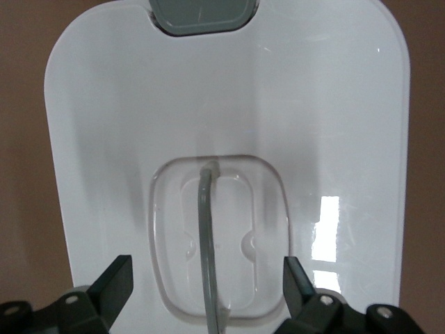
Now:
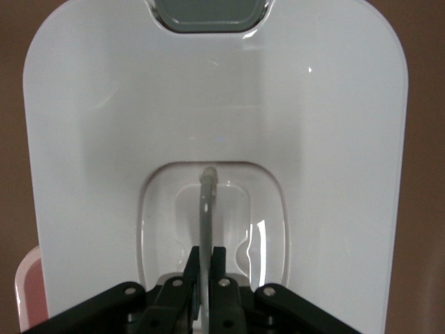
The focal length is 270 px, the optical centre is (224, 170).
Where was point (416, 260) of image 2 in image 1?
out of view
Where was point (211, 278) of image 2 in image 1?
on the gripper
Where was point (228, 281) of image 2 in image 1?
on the gripper
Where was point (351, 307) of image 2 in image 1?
out of view
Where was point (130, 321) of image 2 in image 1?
on the gripper
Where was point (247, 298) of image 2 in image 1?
on the gripper
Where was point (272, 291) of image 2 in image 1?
on the gripper
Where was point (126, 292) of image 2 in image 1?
on the gripper
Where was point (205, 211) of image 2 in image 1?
moved
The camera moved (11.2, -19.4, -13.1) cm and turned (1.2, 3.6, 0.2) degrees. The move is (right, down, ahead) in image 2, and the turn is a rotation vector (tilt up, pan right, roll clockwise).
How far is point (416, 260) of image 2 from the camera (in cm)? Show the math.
Same point in image 1: out of view, so can't triangulate
Estimated depth: about 39.7 cm
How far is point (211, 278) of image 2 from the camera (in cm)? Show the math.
Same point in image 1: it moves with the camera, so can't triangulate
Estimated depth: about 12.7 cm
